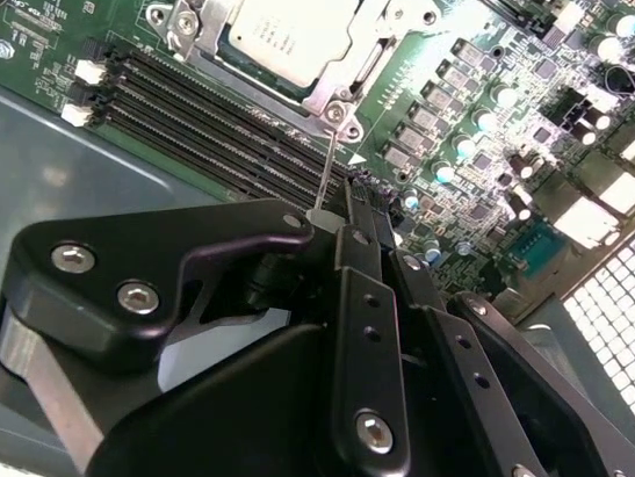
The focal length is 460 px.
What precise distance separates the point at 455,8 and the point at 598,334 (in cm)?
14.3

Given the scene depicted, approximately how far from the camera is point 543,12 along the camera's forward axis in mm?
168

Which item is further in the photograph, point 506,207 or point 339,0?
point 506,207

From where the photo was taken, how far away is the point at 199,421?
0.064 meters

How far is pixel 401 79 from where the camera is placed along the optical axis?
19.4 centimetres

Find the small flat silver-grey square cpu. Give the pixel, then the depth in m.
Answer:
(284, 24), 0.177 m

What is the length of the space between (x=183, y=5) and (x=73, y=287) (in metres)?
0.147

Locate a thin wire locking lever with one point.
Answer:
[325, 168]

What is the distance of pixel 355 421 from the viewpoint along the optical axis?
0.066 m

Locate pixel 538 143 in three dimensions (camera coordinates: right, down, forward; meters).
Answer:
(0.100, -0.043, 0.206)

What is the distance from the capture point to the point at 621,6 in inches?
6.90

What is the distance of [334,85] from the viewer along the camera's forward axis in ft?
0.620

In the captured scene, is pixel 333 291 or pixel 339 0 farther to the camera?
pixel 339 0

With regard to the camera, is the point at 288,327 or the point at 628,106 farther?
the point at 628,106

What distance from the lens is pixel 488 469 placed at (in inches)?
2.63

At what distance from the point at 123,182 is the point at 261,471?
0.169 meters

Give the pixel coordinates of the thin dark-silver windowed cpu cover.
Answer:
(211, 4)

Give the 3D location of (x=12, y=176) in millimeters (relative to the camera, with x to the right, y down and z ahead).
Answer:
(-112, -23, 169)

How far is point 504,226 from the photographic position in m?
0.229

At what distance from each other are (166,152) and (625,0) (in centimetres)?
20.1
